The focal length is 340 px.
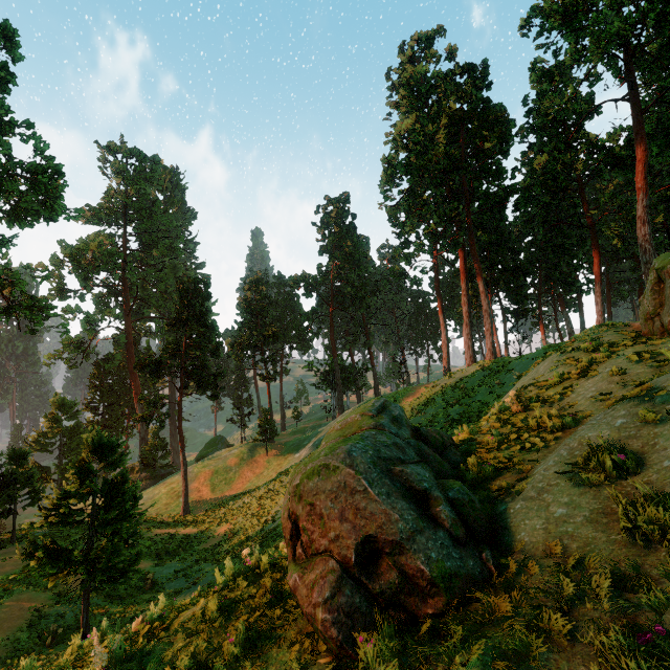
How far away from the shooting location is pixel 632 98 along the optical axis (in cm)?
2119

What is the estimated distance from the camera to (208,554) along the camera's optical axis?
2217 cm

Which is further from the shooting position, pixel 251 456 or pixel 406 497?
pixel 251 456

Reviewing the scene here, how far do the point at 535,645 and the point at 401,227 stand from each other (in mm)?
57306

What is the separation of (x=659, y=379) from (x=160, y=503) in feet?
137

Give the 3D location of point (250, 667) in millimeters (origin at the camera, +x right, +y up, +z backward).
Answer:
(-1085, -4279, -4312)

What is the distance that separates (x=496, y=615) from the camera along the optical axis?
11.5ft

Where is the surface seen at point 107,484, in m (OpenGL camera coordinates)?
(-10.40, -6.81, -15.30)

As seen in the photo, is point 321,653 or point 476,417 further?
point 476,417

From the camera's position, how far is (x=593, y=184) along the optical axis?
198ft

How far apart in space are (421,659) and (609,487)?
3.37m

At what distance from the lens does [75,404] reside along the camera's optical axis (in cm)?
4412

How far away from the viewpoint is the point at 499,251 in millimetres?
40969

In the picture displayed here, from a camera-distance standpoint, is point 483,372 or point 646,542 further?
point 483,372

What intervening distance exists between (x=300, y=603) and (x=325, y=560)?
587 millimetres

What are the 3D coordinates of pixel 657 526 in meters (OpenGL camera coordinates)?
(3.43, -2.03, -3.56)

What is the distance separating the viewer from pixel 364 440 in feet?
19.5

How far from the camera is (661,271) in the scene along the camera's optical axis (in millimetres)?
10211

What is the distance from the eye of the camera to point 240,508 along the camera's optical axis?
29375mm

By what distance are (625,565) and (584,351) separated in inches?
420

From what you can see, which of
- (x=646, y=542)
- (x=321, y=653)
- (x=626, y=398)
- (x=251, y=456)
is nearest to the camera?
(x=646, y=542)

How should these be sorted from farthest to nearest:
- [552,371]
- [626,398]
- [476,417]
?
[476,417]
[552,371]
[626,398]

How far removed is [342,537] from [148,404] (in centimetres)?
3332
